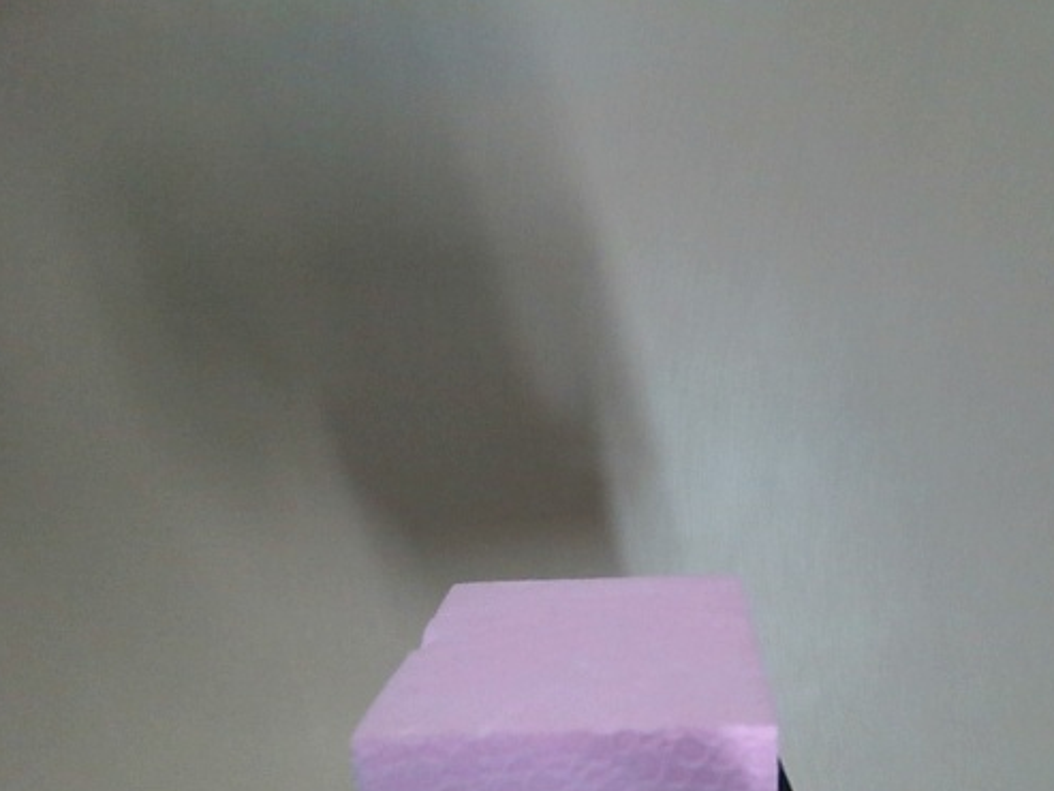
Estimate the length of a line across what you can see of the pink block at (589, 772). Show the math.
Physical size ≈ 5.9 cm
Endpoints: (355, 772), (775, 772)
Apparent size = 775 - 355 = 420 px
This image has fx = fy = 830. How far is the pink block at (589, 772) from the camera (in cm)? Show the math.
Depth = focal length · physical size / apparent size = 830 · 5.9 / 420 = 11.7 cm
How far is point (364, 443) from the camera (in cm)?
25.4
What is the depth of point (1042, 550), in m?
0.281
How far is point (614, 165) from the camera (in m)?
0.248
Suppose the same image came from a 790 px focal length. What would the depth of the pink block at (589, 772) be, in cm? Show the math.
Depth = focal length · physical size / apparent size = 790 · 5.9 / 420 = 11.1 cm
